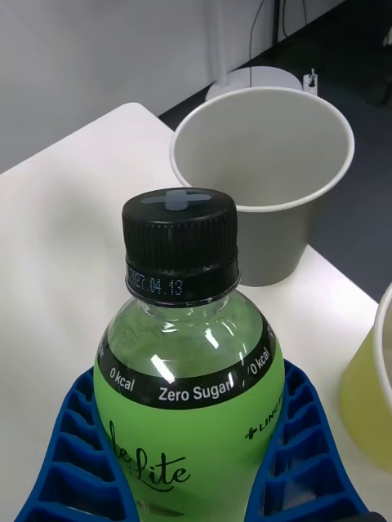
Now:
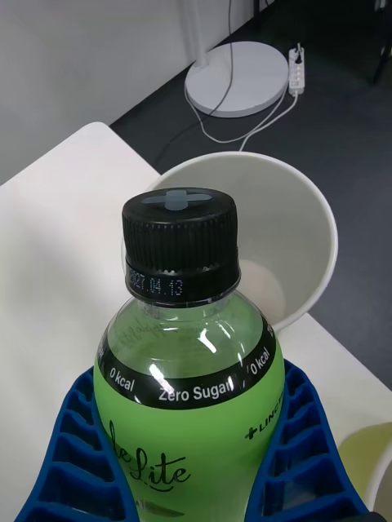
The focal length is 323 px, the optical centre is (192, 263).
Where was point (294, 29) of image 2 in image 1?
[309, 58]
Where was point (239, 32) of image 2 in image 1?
[258, 58]
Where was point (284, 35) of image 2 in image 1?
[299, 63]
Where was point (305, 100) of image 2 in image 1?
hidden
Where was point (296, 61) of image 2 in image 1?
[310, 85]
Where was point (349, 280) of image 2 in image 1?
[355, 279]
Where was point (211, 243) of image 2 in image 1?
on the gripper
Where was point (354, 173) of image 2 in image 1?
[362, 183]
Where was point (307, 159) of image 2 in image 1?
hidden
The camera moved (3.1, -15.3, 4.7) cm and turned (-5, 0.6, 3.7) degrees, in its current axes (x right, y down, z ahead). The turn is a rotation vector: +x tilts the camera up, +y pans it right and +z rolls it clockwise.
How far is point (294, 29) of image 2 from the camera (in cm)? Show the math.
In image 1: (309, 58)
Lens distortion: too large to triangulate
Estimated depth: about 190.4 cm
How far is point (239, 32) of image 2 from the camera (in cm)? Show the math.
In image 1: (258, 58)
Lens distortion: too large to triangulate
Estimated depth: about 199.1 cm
